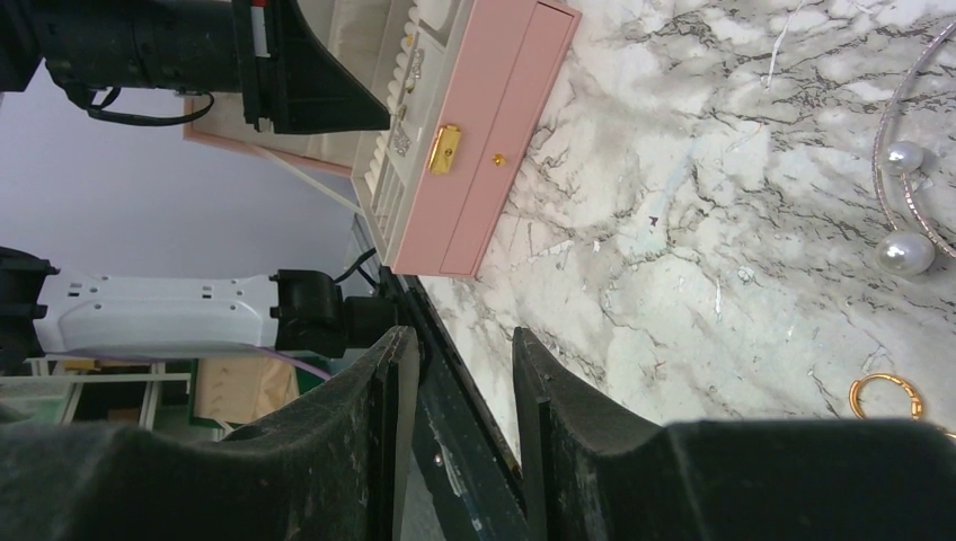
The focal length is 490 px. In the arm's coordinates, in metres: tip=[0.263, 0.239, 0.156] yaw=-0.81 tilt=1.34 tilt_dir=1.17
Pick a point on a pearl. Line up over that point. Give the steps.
Pearl: at (904, 250)
Where the gripper would land: (746, 349)
Gap right in the image ≈ 0.069 m
Gap up in the image ≈ 0.027 m
Image right, in the arm's axes = (cos(yaw), sin(yaw)) = (cos(-0.81), sin(-0.81)) = (0.689, -0.724)
Image up, in the arm's axes = (-sin(yaw), cos(yaw)) = (0.724, 0.689)
Move = gap right × image right + gap up × image up = 0.069 × (0.689, -0.724) + 0.027 × (0.724, 0.689) = (0.067, -0.031) m
New position = tip + move = (0.263, 0.239) + (0.067, -0.031) = (0.330, 0.208) m
Distance to move = √(0.067² + (-0.031)²) = 0.074 m
Already lined up (within 0.02 m)? 0.074 ≥ 0.02, so no
